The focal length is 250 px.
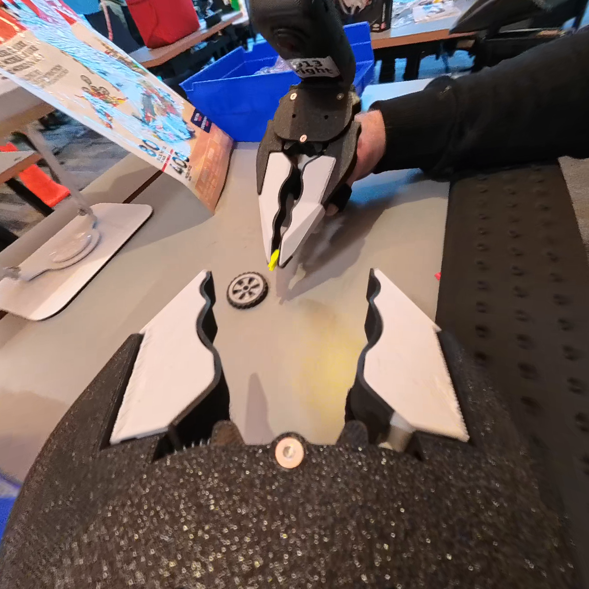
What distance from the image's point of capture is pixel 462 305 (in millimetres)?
192

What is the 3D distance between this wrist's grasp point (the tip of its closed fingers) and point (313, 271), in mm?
117

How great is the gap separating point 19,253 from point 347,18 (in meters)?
1.886

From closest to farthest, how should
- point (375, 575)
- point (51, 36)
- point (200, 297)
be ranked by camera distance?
point (375, 575) → point (200, 297) → point (51, 36)

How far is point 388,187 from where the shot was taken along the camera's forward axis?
32.1 centimetres

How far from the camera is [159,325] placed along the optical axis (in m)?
0.091

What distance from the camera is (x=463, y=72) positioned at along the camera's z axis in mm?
2092

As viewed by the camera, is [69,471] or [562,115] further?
[562,115]

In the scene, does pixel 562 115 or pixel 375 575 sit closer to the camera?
pixel 375 575

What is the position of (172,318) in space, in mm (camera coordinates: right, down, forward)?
(-47, 9, 94)

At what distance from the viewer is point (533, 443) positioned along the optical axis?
13.6 cm

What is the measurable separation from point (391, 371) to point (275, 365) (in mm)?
153

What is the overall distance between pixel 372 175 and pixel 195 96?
0.361m

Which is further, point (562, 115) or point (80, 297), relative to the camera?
point (80, 297)

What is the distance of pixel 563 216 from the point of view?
0.217 metres

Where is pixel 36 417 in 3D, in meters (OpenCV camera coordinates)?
(-0.241, 0.115, 0.231)

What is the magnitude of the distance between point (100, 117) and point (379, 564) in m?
0.417

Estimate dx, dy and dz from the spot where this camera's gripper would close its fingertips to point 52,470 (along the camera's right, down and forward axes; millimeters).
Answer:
(-51, 52, -100)

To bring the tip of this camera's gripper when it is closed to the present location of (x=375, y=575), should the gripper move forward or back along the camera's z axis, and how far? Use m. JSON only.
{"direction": "back", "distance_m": 0.115}

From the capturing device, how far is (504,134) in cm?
24.8

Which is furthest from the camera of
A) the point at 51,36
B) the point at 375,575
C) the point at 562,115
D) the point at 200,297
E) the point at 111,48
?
the point at 111,48

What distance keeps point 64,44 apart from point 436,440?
0.521 meters

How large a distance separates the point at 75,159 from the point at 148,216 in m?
4.033

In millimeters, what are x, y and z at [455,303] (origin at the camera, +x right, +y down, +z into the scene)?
(127, 7, 196)

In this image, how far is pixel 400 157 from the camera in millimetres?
273

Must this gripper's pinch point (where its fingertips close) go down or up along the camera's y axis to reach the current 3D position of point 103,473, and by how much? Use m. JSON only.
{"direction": "down", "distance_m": 0.053}

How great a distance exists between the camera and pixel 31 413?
23.4 cm
